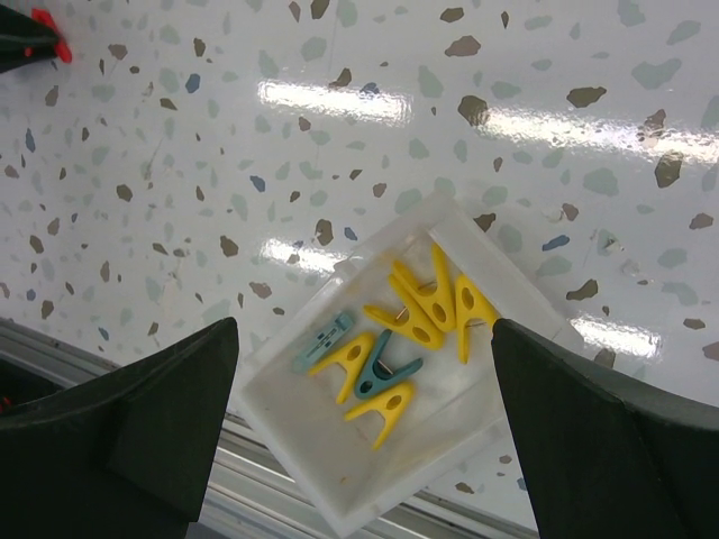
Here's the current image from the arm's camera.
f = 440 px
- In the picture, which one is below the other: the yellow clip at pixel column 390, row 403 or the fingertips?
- The yellow clip at pixel column 390, row 403
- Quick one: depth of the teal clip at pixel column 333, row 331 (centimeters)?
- Roughly 31.6cm
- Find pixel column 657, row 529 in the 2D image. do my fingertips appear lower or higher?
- Higher
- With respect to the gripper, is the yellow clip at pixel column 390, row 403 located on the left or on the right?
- Right
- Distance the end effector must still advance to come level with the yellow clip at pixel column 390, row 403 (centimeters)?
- Roughly 5.0cm
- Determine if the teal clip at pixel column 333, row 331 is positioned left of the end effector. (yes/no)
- Yes
